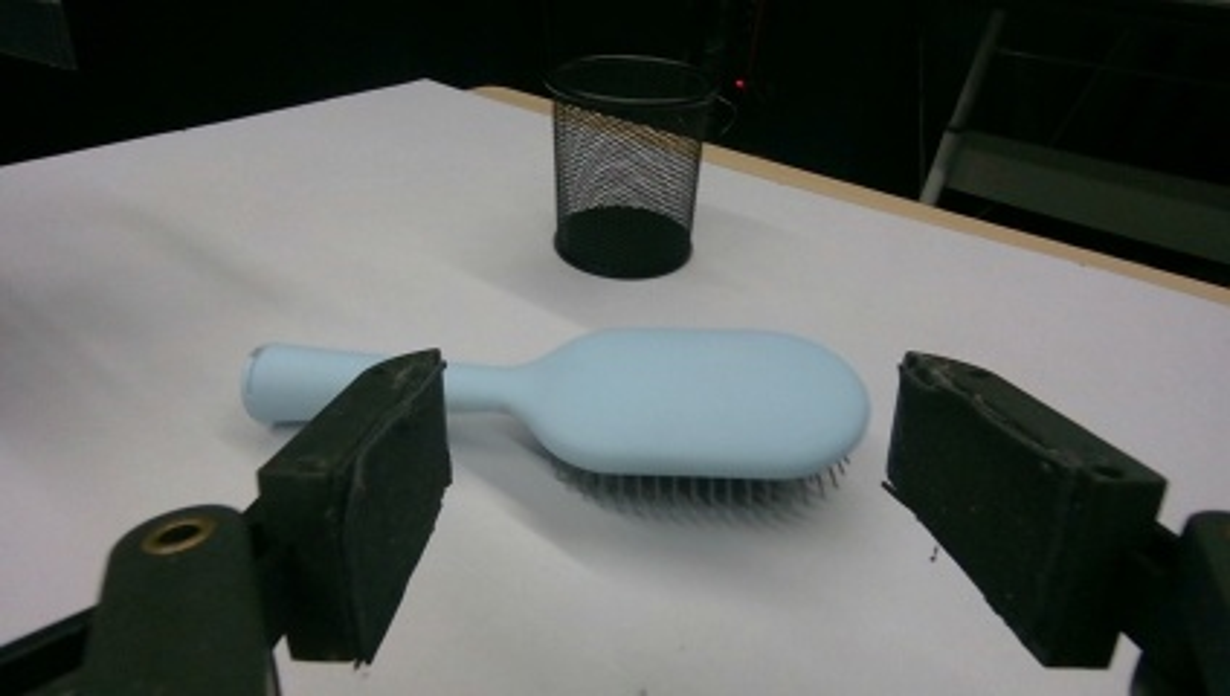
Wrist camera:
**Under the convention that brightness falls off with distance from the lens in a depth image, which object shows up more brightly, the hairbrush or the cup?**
The hairbrush.

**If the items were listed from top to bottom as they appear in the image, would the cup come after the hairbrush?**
No.

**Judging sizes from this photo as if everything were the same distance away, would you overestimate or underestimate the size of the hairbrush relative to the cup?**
Overestimate.

